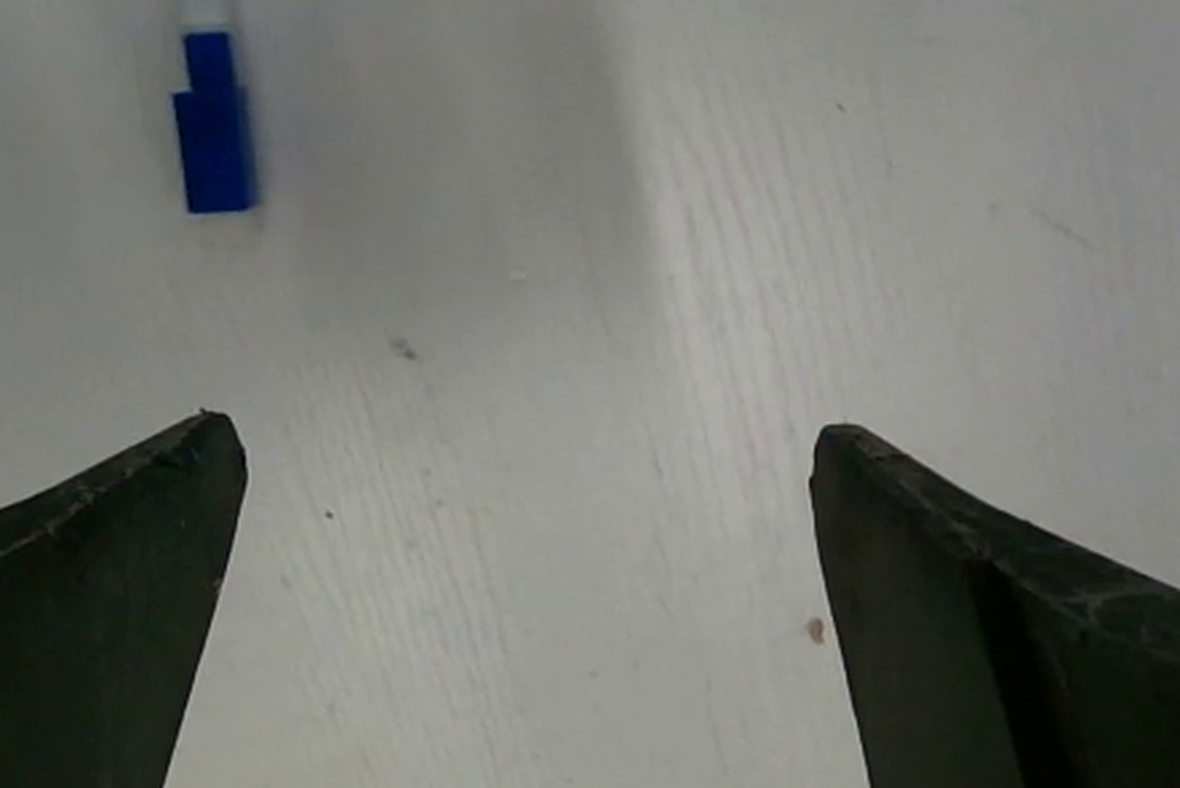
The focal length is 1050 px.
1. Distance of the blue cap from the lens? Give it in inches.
Approx. 7.8 inches.
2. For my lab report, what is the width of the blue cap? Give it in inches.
Approx. 0.5 inches.
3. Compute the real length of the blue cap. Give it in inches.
Approx. 1.3 inches.
